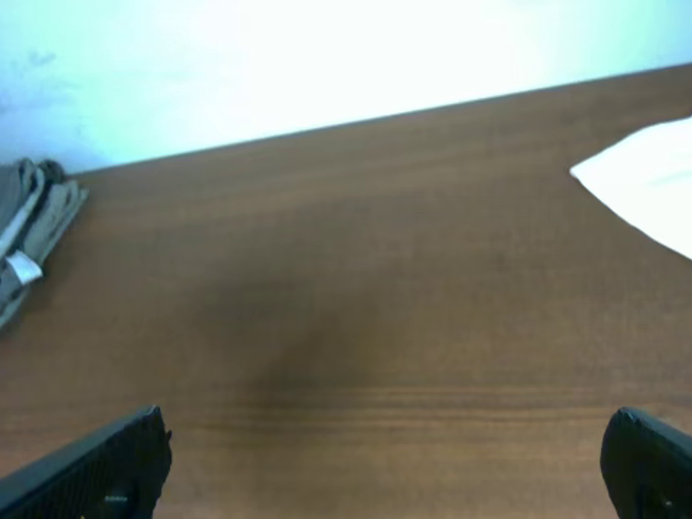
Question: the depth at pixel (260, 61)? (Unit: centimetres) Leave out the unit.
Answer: 60.1

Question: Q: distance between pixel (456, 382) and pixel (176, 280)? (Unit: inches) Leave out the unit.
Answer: 13.7

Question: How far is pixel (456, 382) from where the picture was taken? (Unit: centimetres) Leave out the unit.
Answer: 38.5

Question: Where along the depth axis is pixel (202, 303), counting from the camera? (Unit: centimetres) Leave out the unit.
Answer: 52.7

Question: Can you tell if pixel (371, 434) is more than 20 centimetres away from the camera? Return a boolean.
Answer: True

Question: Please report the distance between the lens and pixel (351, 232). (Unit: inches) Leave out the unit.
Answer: 20.7

